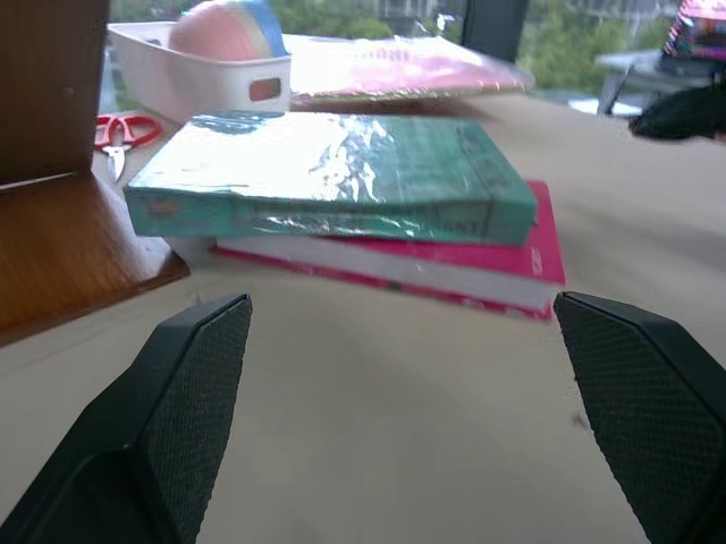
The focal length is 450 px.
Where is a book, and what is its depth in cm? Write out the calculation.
Position in the image: (340, 170)
Edge pixels: (138, 172), (523, 182)
Size in pixels = sqrt((523 - 138)**2 + (182 - 172)**2) = 385 px
Physical size ~ 23.1 cm
Distance = focal length * physical size / size in pixels = 450 * 23.1 / 385 = 27.0 cm
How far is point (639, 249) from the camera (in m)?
0.304
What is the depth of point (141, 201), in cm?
24.7
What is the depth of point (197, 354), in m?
0.072
